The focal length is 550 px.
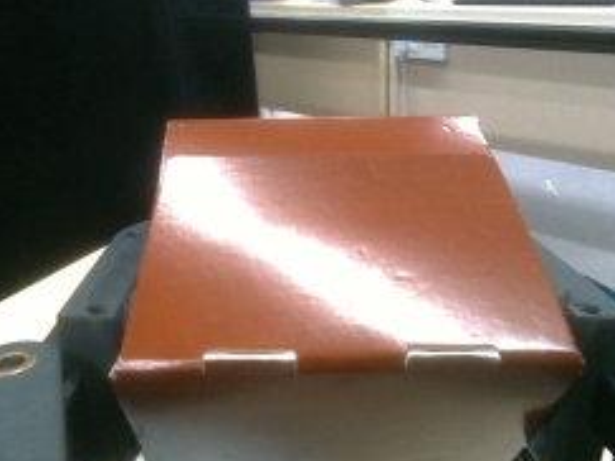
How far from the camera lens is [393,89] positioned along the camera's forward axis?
181.0 cm

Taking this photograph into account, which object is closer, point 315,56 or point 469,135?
point 469,135

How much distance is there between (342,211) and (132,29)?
1643 millimetres

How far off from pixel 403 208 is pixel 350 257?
12mm

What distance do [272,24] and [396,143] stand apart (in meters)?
1.42

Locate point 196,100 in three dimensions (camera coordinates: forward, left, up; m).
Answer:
(1.658, 0.342, 0.399)

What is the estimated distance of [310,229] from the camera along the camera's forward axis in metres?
0.07

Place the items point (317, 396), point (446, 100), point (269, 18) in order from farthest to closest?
1. point (446, 100)
2. point (269, 18)
3. point (317, 396)

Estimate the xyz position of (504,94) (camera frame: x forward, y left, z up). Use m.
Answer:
(1.611, -0.563, 0.389)

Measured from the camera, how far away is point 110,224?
1.67m

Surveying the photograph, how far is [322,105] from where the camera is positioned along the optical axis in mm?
2036

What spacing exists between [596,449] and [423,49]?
5.721 feet

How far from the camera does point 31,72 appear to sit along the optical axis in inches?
53.24

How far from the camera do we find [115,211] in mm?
1663

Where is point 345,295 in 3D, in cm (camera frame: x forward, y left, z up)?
(6.7, -0.4, -0.8)

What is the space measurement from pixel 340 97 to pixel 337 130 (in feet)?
6.35

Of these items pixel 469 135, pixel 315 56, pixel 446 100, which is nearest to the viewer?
pixel 469 135

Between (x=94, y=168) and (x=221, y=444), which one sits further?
(x=94, y=168)

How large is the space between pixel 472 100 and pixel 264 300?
5.699 feet

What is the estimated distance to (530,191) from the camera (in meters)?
2.16

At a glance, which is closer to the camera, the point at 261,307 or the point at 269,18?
the point at 261,307

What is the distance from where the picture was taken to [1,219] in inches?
54.93

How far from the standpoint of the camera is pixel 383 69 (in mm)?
1799
